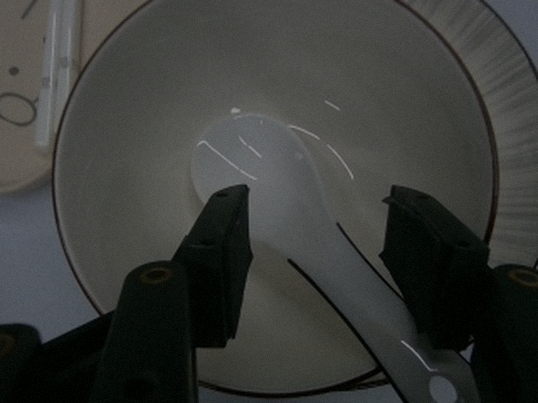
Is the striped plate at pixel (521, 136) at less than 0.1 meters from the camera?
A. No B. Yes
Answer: A
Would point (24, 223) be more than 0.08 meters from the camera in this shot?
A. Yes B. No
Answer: A
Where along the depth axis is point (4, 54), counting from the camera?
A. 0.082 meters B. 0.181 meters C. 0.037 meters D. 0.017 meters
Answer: B
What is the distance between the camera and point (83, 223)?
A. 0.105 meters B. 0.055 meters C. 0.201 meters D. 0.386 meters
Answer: A
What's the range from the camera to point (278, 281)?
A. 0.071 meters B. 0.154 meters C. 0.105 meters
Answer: B
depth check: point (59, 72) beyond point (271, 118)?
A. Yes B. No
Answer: A
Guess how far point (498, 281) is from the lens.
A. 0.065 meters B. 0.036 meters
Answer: A
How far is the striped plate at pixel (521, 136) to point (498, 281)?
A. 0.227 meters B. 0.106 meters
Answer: B
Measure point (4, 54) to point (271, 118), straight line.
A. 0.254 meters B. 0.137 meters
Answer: B
